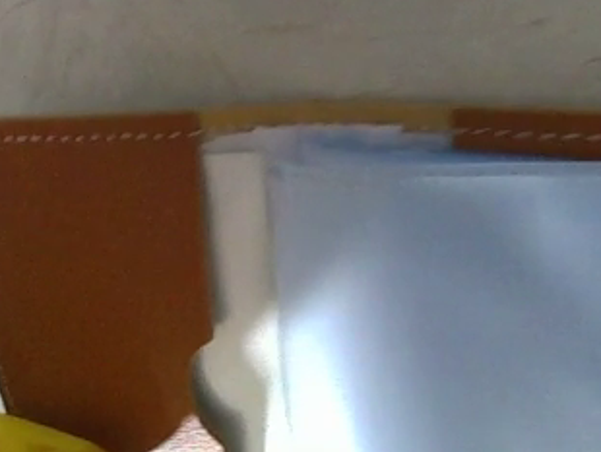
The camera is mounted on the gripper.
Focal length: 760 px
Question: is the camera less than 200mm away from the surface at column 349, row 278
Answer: yep

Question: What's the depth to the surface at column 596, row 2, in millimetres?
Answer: Roughly 101mm from the viewpoint.

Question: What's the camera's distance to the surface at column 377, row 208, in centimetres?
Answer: Maybe 10.7cm.

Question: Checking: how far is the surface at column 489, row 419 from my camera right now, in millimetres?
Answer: 110mm.

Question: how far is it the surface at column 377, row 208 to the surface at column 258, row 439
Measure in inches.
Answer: It comes to 2.6in.

